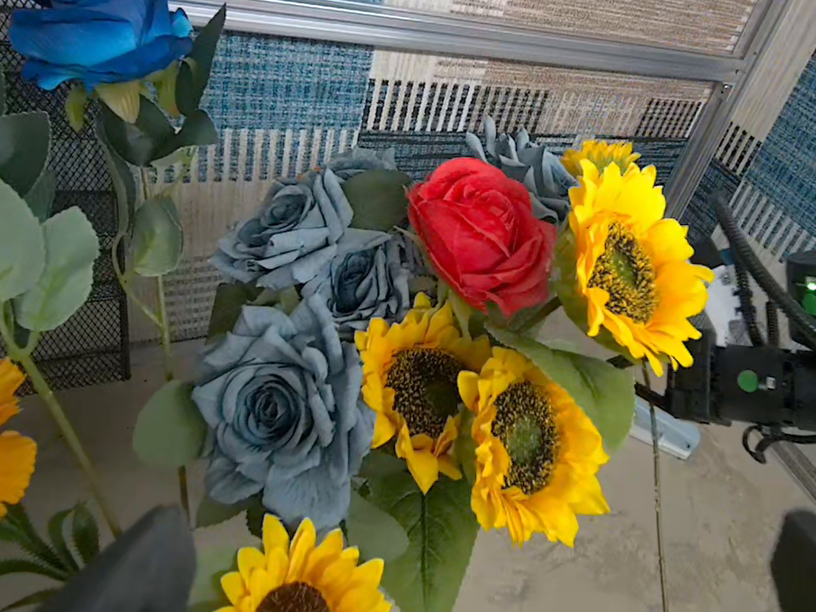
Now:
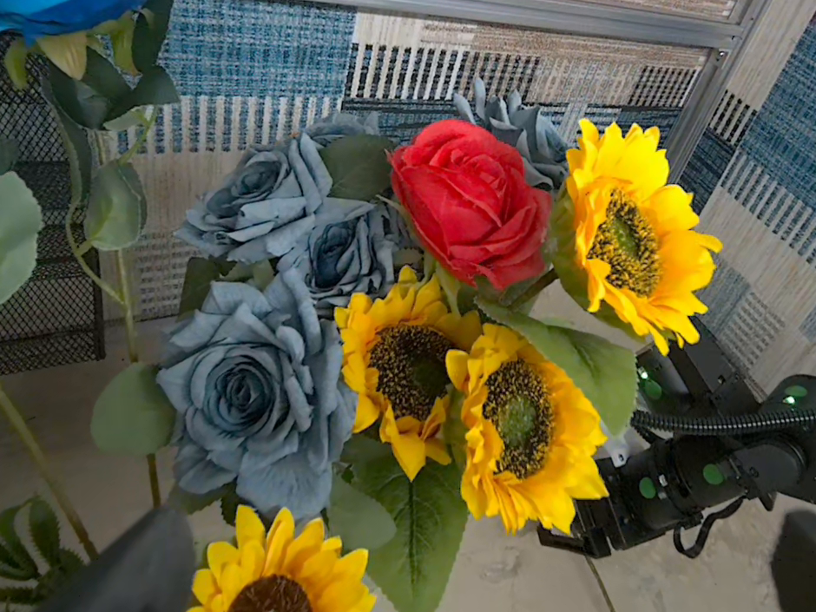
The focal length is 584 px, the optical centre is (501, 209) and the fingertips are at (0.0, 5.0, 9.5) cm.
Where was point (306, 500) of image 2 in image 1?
[326, 511]
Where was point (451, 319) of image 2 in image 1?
[463, 342]
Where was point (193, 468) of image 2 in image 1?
[223, 479]
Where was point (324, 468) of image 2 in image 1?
[343, 481]
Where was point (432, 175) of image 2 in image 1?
[446, 209]
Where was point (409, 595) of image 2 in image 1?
[421, 607]
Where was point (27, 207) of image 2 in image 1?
[87, 237]
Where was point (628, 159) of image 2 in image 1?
[626, 195]
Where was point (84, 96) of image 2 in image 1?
[133, 137]
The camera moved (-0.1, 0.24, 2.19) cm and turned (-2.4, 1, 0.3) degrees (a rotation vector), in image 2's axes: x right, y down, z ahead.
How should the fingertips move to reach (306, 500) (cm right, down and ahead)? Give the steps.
In image 1: (326, 511)
Lens distortion: small, but non-square pixels can throw off triangulation
Estimated depth ≈ 24.7 cm
Right of the camera ≈ -8.3 cm
Down from the camera ≈ 11.5 cm
From the fingertips = (right, down, depth) - fingertips = (-8.3, 11.5, 24.7) - (0.0, 5.0, 9.5) = (-8.3, 6.5, 15.2) cm
Between the fingers? no
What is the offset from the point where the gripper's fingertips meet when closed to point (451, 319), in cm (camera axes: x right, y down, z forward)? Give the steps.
In image 1: (463, 342)
Lens distortion: small
Without the rotation = (463, 342) rotated by (2.4, -1, -0.3) degrees = (454, 317)
Disparity in x = 454 - 451 = 3 px, too small to triangulate
Estimated depth ≈ 29.5 cm
Right of the camera ≈ -2.5 cm
Down from the camera ≈ 5.2 cm
From the fingertips = (right, down, depth) - fingertips = (-2.5, 5.2, 29.5) - (0.0, 5.0, 9.5) = (-2.5, 0.2, 20.0) cm
Between the fingers? no
